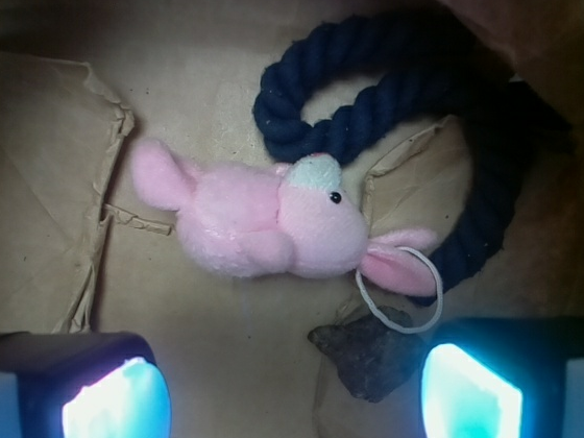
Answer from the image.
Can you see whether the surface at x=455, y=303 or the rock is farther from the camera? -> the surface at x=455, y=303
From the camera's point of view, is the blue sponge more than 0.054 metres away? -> I can't spot any blue sponge.
